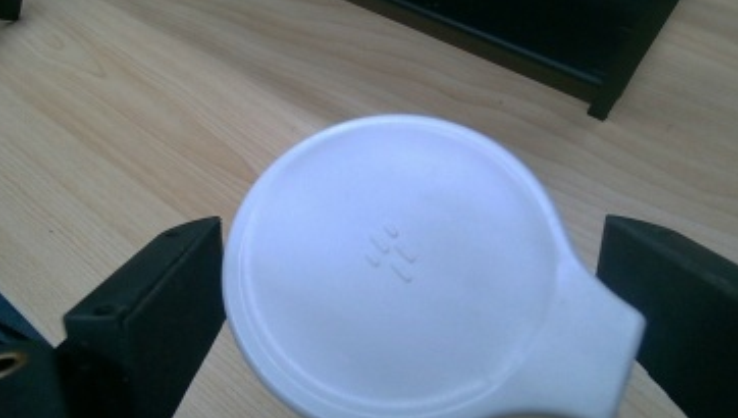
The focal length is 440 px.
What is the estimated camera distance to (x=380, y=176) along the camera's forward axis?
0.083 meters

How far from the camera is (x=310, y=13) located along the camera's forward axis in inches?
11.83

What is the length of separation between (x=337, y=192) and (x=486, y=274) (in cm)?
3.0

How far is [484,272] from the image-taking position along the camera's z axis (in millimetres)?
73

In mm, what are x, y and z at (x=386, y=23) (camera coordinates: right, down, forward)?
(11, -122, 291)

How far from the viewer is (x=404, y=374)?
6.8 cm

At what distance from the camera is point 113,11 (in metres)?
0.317

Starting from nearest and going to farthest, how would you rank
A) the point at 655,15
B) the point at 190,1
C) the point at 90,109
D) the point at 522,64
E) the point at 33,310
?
the point at 655,15, the point at 33,310, the point at 522,64, the point at 90,109, the point at 190,1

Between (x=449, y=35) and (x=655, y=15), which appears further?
(x=449, y=35)

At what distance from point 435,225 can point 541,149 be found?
182 millimetres

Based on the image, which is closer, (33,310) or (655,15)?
(655,15)

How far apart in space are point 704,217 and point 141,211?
0.284 meters

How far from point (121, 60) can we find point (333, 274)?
0.952ft

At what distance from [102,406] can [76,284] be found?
0.191m

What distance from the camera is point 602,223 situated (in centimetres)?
21.5

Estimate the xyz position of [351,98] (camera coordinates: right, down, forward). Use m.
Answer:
(-0.010, -0.065, 0.262)

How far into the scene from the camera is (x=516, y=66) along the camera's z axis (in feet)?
0.843

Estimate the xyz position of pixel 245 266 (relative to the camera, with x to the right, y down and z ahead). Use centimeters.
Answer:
(-2.2, 1.0, 7.7)

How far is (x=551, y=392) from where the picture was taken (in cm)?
6.6

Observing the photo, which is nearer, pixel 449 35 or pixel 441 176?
pixel 441 176

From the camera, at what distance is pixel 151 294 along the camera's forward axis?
0.066 metres

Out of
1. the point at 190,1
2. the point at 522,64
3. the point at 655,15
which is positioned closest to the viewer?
the point at 655,15
